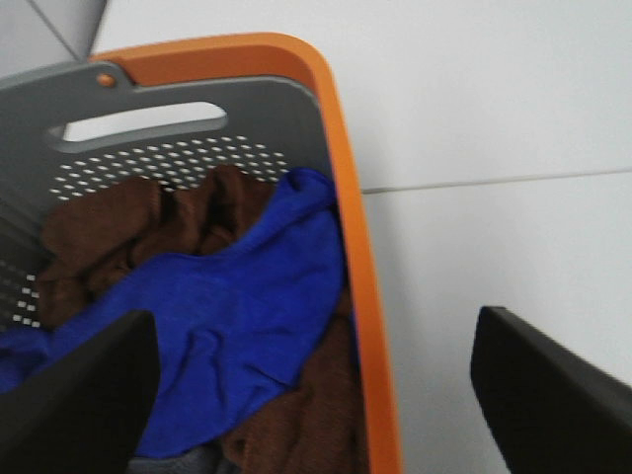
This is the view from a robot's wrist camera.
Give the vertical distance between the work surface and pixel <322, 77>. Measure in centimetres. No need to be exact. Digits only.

20

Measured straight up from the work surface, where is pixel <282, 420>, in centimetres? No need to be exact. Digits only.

6

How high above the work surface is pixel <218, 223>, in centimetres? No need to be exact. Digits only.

7

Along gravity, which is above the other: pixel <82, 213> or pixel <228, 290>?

pixel <82, 213>

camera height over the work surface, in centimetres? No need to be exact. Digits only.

37

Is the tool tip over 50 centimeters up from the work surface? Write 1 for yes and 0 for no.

0

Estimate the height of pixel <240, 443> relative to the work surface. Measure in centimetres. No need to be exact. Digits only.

5

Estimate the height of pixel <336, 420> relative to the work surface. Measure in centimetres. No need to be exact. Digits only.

9

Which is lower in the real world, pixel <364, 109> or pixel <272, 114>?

pixel <364, 109>

